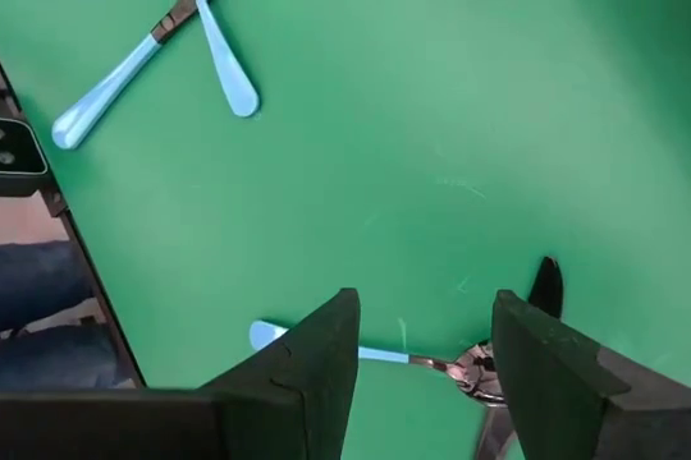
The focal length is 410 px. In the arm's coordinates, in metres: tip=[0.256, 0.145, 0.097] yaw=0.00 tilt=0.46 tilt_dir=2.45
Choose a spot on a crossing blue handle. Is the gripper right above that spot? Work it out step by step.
Crossing blue handle: pixel (378, 355)
Spot straight below the gripper: (480, 255)
Error right in the picture ≈ -0.052 m
Error up in the picture ≈ -0.055 m
Picture right, in the arm's axes = (cos(yaw), sin(yaw)) = (cos(0.00), sin(0.00)) = (1.000, 0.000)
Picture up, in the arm's axes = (-sin(yaw), cos(yaw)) = (0.000, 1.000)
Move = error right * picture right + error up * picture up = -0.052 * (1.000, 0.000) + (-0.055) * (0.000, 1.000) = (-0.052, -0.055) m
New position = tip + move = (0.256, 0.145) + (-0.052, -0.055) = (0.204, 0.090) m
Distance to move = sqrt((-0.052)^2 + (-0.055)^2) = 0.076 m
Lined up (within 0.02 m)? 0.076 >= 0.02, so no
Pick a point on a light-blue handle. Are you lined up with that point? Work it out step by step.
Light-blue handle: pixel (73, 123)
Spot straight below the gripper: (480, 255)
Error right in the picture ≈ -0.263 m
Error up in the picture ≈ 0.079 m
Picture right, in the arm's axes = (cos(yaw), sin(yaw)) = (cos(0.00), sin(0.00)) = (1.000, 0.000)
Picture up, in the arm's axes = (-sin(yaw), cos(yaw)) = (0.000, 1.000)
Move = error right * picture right + error up * picture up = -0.263 * (1.000, 0.000) + 0.079 * (0.000, 1.000) = (-0.263, 0.079) m
New position = tip + move = (0.256, 0.145) + (-0.263, 0.079) = (-0.007, 0.224) m
Distance to move = sqrt((-0.263)^2 + 0.079^2) = 0.275 m
Lined up (within 0.02 m)? 0.275 >= 0.02, so no
